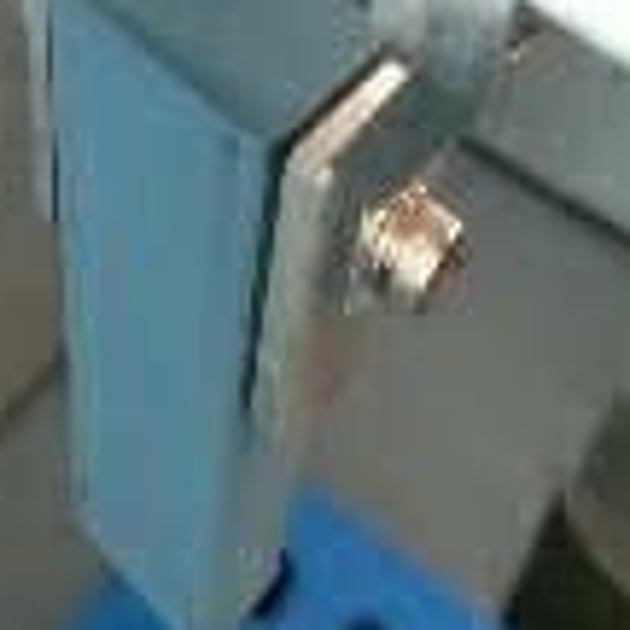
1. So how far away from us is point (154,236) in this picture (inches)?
approx. 5 inches
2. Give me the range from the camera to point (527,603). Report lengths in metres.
approx. 0.43 metres
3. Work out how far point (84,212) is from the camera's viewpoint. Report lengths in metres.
approx. 0.15 metres
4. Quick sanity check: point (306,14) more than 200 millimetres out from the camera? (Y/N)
N
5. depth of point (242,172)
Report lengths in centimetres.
approx. 12 centimetres
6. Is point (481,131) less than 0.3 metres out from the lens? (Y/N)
N
